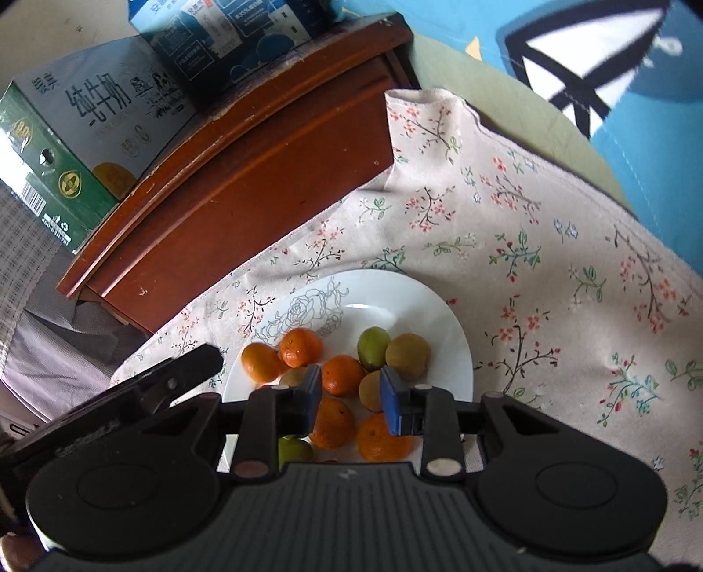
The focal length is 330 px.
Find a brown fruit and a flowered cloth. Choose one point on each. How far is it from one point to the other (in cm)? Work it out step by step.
Brown fruit: at (370, 390), depth ≈ 18.9 cm
Flowered cloth: at (549, 264), depth ≈ 19.0 cm
Difference in the image plane ≈ 14.5 cm
Depth difference = 19.0 − 18.9 = 0.1 cm
Distance = √(difference in the image plane² + depth difference²) = √(14.5² + 0.1²) = 14.5 cm
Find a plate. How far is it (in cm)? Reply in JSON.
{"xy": [409, 299], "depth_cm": 23.3}
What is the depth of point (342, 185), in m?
0.33
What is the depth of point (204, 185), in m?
0.28
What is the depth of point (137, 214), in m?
0.27
